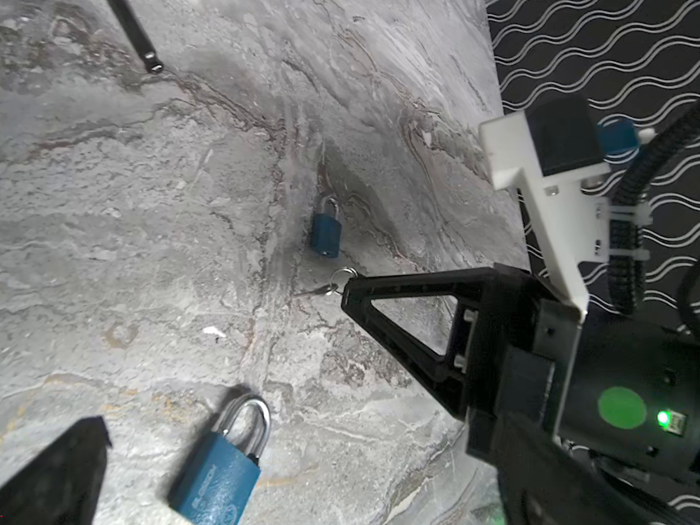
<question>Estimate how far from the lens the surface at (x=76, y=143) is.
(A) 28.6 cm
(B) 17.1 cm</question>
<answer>(B) 17.1 cm</answer>
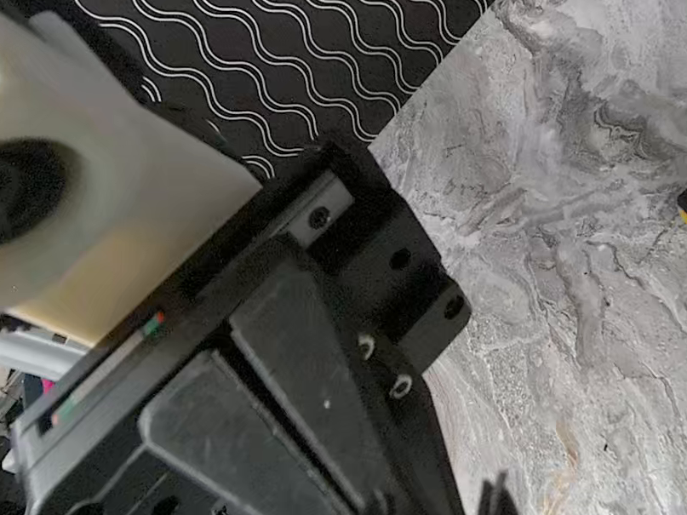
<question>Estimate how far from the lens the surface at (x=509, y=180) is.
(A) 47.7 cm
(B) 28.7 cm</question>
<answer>(A) 47.7 cm</answer>
